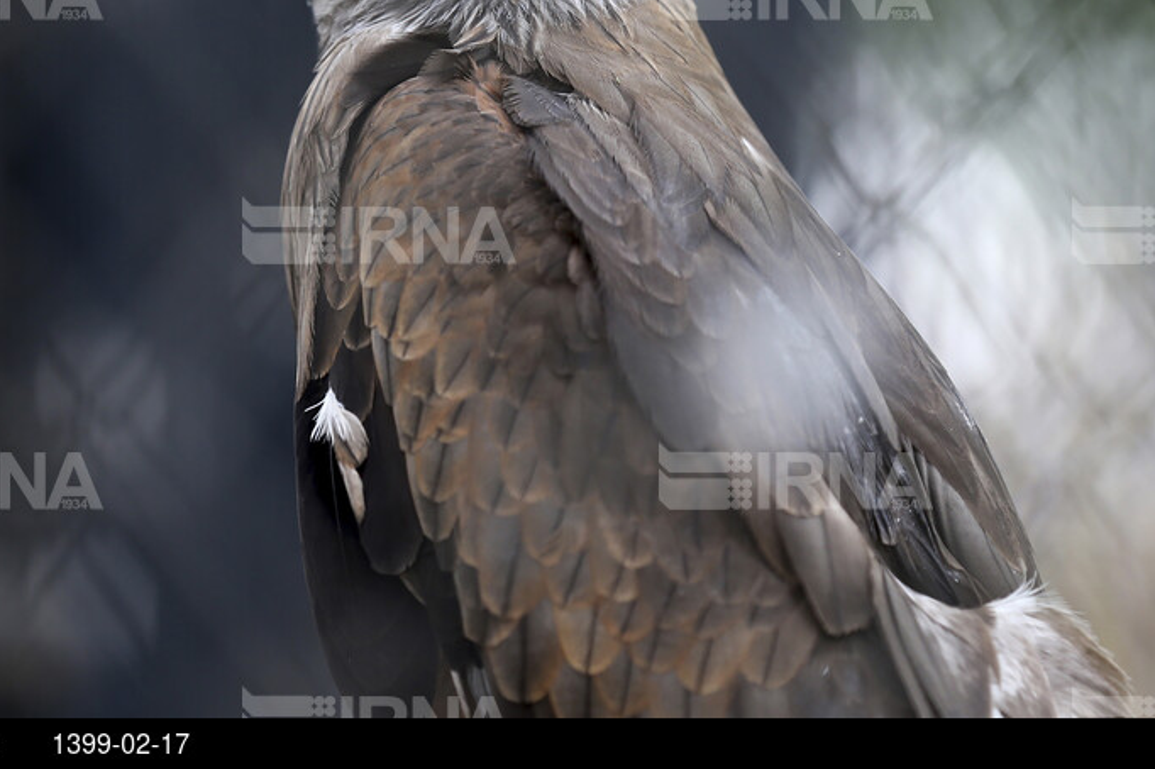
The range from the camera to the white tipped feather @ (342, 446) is 335 millimetres.
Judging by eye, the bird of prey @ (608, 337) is 308 millimetres from the camera.
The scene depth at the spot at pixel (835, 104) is 368 millimetres.
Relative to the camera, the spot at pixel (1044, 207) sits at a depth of 364 millimetres.
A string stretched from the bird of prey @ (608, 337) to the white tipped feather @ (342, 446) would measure 59 millimetres.
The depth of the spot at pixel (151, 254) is 367 millimetres.
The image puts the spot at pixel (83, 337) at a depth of 368 millimetres.
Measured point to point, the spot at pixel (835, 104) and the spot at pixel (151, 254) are 143 millimetres apart.
